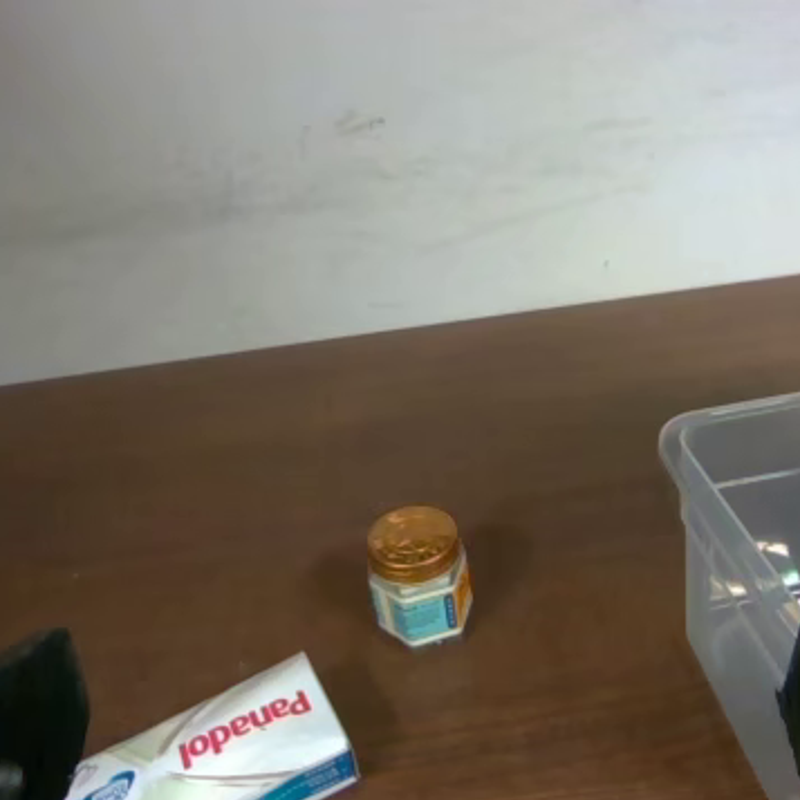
> How wide is the jar where the fingers would close on it? (Unit: meters) Digits only.
0.042
> Tell me the actual length of the jar. (Unit: meters) Digits only.
0.061
> Which is further into the scene, the box at (252, 749) or the jar?
jar
